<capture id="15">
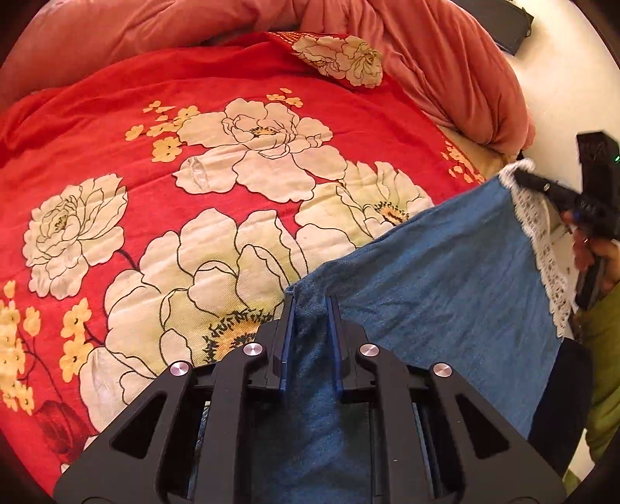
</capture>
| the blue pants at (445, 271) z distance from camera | 6 in. |
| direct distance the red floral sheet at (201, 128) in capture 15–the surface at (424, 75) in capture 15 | 19 in. |
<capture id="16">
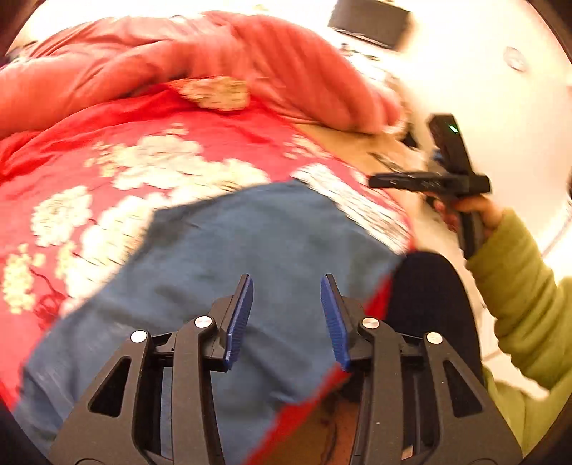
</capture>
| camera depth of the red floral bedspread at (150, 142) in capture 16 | 13 in. |
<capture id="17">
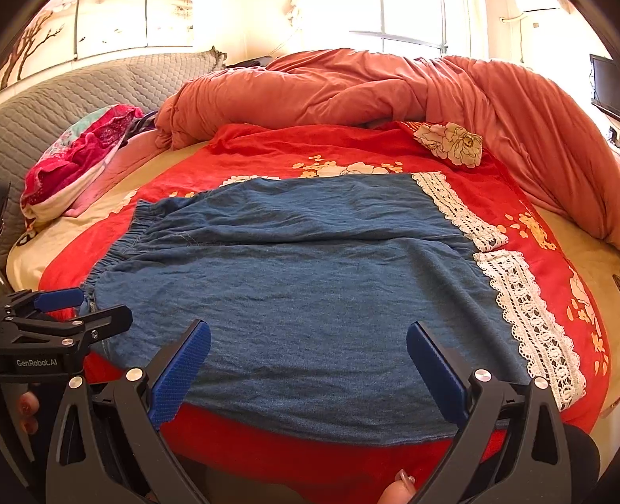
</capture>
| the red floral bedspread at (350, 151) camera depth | 20 in. |
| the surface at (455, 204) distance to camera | 13 in. |
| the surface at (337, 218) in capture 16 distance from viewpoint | 13 in. |
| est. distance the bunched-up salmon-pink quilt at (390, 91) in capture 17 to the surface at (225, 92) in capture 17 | 19 in. |
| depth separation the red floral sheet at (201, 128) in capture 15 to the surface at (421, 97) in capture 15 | 8 in. |
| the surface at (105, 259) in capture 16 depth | 7 in. |
